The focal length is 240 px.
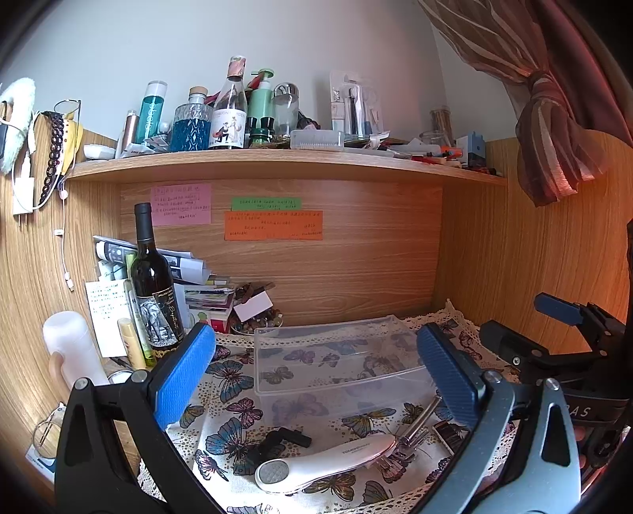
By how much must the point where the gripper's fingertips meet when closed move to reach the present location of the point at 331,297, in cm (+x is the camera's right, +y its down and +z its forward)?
(3.6, 6.2, 43.1)

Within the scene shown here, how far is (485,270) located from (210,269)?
0.591 m

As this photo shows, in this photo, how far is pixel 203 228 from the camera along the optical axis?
471 millimetres

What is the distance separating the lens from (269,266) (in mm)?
518

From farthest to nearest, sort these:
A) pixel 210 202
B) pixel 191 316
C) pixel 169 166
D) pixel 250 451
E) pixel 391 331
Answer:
pixel 391 331
pixel 210 202
pixel 191 316
pixel 169 166
pixel 250 451

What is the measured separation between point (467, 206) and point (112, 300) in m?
0.747

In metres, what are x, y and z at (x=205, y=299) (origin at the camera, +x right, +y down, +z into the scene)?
(-0.190, 0.075, 0.383)

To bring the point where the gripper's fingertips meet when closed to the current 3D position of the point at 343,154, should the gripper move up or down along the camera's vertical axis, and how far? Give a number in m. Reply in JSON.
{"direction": "up", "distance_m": 0.159}

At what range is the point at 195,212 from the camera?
45.9cm

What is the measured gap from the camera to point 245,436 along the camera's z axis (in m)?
0.235

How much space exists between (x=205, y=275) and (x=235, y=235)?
0.104m

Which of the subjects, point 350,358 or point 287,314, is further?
point 287,314

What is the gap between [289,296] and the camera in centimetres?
54.1

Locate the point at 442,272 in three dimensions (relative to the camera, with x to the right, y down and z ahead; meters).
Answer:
(0.327, 0.044, 0.572)

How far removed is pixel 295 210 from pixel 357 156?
0.239m

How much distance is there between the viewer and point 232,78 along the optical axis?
277 mm

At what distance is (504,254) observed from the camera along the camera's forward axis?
1.211 feet

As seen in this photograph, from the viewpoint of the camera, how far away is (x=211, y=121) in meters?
0.280

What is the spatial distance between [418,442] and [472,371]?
264 millimetres

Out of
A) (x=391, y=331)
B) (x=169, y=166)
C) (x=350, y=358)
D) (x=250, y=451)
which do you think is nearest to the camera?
(x=250, y=451)

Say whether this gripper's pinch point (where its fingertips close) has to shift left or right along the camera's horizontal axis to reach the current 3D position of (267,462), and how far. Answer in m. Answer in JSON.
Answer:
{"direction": "left", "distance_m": 0.051}

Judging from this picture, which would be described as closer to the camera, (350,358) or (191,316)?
(191,316)

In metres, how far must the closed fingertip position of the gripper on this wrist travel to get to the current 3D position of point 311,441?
0.221

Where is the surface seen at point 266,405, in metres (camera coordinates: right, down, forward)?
(-0.060, 0.180, 0.249)

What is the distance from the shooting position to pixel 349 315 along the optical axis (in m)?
0.580

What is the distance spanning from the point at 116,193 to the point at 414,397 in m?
0.694
